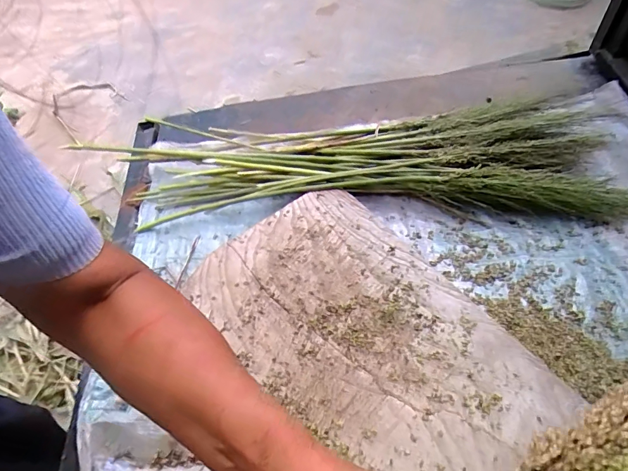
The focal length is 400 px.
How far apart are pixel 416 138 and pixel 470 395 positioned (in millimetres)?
419

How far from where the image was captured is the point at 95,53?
2.21m

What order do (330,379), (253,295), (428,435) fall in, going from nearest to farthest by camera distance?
(428,435) → (330,379) → (253,295)

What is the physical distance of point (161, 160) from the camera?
2.509 ft

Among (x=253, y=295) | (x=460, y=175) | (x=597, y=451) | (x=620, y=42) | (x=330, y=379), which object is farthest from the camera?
(x=620, y=42)

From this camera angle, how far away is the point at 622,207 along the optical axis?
1.999ft

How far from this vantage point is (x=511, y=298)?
56.5 centimetres

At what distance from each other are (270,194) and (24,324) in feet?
3.12

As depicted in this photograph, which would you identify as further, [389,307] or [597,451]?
[389,307]

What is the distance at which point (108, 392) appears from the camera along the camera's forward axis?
543 mm

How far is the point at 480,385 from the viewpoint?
46.1 cm

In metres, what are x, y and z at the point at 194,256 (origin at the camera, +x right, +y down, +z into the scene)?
(-0.193, 0.034, 0.668)

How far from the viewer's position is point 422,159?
0.66 m

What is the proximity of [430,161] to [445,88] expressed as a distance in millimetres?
260

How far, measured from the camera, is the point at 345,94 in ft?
2.80

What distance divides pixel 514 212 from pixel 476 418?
0.34 metres

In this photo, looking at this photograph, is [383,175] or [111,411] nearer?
[111,411]

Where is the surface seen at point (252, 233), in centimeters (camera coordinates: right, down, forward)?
(-9.1, -0.4, 62.0)

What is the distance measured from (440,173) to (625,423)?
0.49m

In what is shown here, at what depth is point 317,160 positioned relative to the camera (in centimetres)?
67.9

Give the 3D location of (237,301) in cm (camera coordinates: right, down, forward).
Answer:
(-10.4, 9.0, 56.6)

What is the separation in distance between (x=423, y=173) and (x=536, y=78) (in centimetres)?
45.6

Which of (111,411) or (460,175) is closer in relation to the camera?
(111,411)
